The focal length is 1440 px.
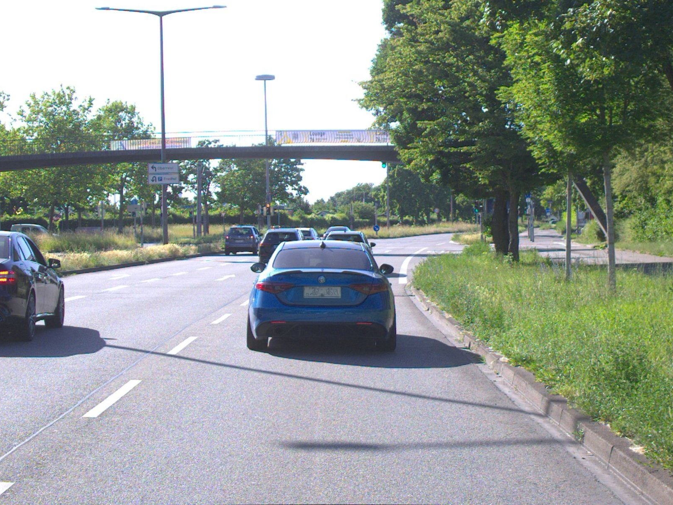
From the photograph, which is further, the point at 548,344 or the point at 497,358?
the point at 497,358

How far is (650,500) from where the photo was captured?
8.44 meters

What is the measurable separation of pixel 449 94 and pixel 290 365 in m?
30.4

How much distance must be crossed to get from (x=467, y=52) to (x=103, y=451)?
34.6 m

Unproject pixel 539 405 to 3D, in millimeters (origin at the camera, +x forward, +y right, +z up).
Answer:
(13089, 1839, -1372)

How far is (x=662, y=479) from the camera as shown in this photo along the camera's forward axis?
8.39 m

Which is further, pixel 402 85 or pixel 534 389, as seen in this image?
pixel 402 85

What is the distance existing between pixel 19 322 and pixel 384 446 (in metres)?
8.72

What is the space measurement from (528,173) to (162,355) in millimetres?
28768

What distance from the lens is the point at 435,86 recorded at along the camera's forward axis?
46.1m

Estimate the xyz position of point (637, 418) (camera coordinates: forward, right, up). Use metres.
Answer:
(9.82, 2.04, -1.12)

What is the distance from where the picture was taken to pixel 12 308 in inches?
693

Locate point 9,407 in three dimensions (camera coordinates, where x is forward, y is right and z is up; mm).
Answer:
(12307, -2799, -1319)

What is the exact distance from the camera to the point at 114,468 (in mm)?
9288

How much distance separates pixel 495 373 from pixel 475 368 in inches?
16.1

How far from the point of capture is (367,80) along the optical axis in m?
45.2

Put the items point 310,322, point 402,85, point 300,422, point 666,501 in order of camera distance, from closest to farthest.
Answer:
point 666,501 → point 300,422 → point 310,322 → point 402,85

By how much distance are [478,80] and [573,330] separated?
27.3 m

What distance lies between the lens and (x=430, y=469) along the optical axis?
31.1ft

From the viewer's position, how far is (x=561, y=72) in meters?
24.5

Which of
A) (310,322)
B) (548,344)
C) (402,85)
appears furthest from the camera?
(402,85)

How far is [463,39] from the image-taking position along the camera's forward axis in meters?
44.0

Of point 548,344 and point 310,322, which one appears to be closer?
point 548,344
